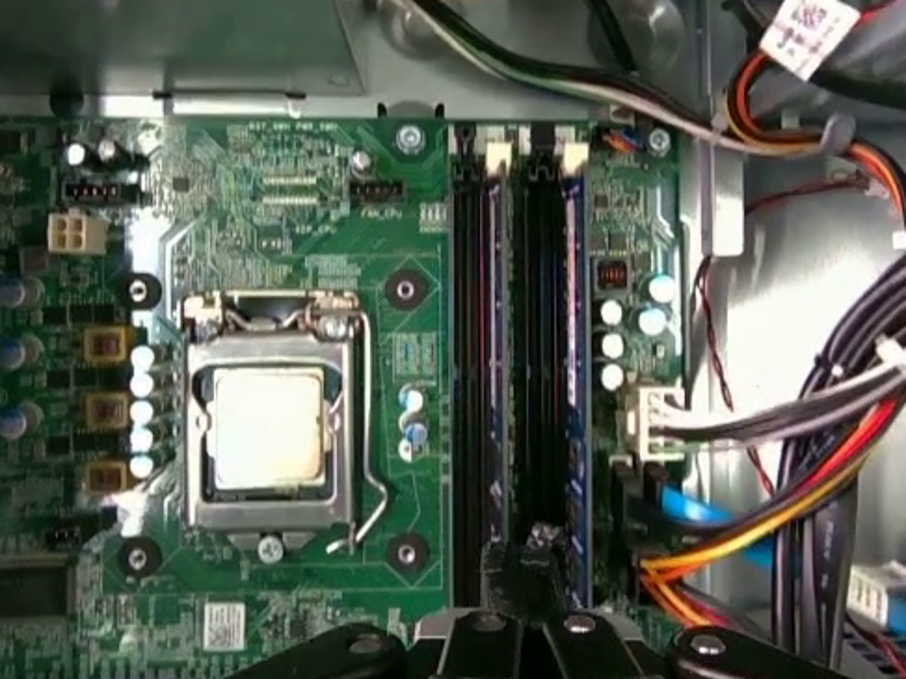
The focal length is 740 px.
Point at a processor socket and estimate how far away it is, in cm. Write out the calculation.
Pixel: (268, 426)
Edge pixels: (268, 367), (268, 488)
Span in pixels = 488 − 367 = 121 px
Real span ≈ 3.3 cm
Distance = focal length × real span / span in pixels = 740 × 3.3 / 121 = 20.2 cm
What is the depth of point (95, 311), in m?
0.206
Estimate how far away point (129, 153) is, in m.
0.206
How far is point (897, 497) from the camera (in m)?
0.239
